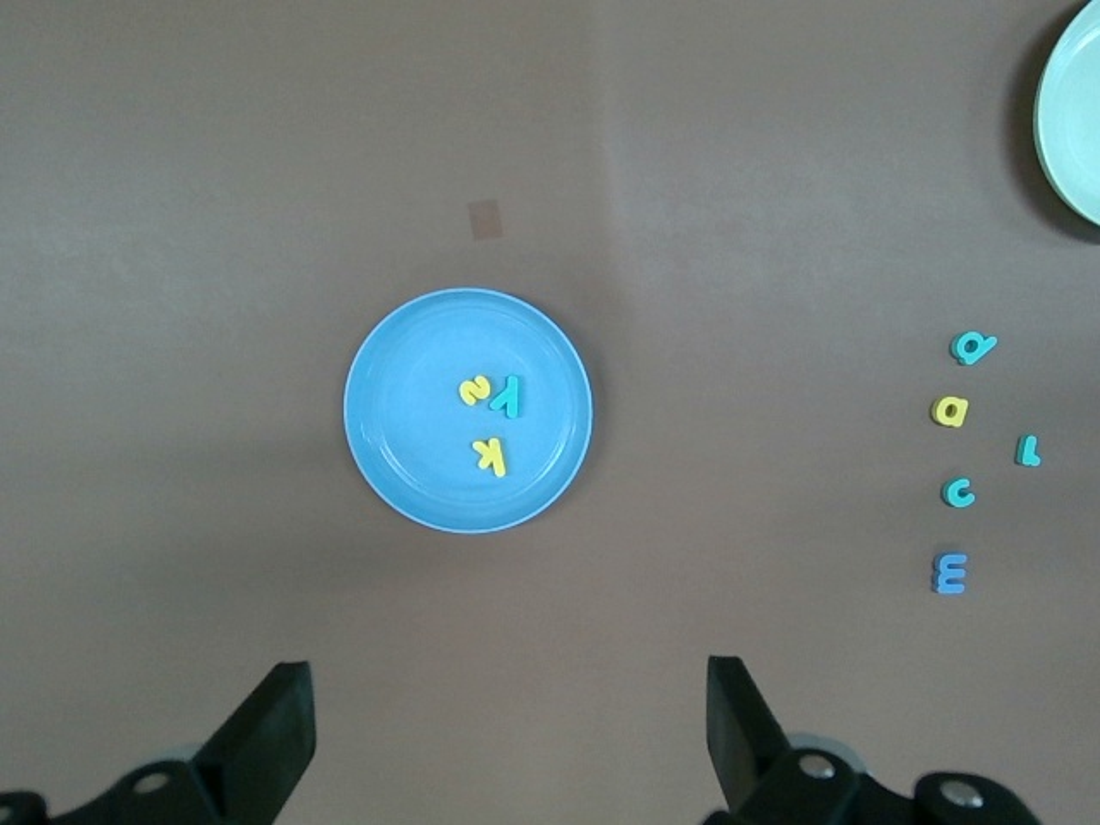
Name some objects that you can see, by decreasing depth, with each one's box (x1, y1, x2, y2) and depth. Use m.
1. blue letter: [932, 553, 968, 595], 0.577 m
2. blue letter: [942, 478, 976, 509], 0.570 m
3. blue letter: [1016, 435, 1042, 468], 0.565 m
4. yellow letter: [932, 395, 969, 428], 0.560 m
5. blue letter: [950, 332, 999, 366], 0.553 m
6. yellow letter: [473, 437, 507, 478], 0.551 m
7. blue plate: [344, 289, 593, 533], 0.550 m
8. yellow letter: [459, 375, 492, 406], 0.544 m
9. blue letter: [490, 375, 519, 419], 0.544 m

